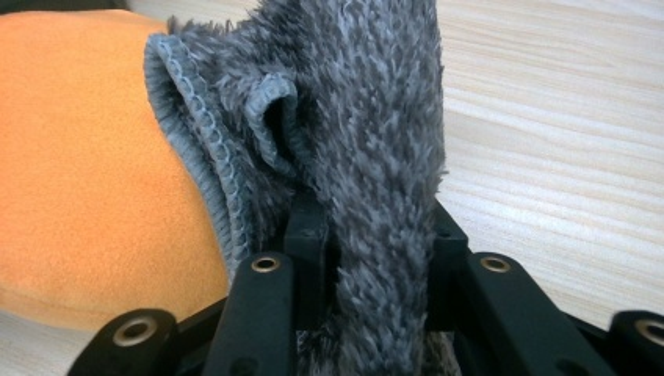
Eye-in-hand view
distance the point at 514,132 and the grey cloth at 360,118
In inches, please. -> 6.4 inches
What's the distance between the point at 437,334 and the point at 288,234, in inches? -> 1.7 inches
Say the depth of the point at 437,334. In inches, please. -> 3.2 inches
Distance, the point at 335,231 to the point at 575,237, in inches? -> 6.0 inches
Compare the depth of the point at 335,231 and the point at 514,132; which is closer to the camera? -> the point at 335,231
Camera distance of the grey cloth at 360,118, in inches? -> 2.8 inches
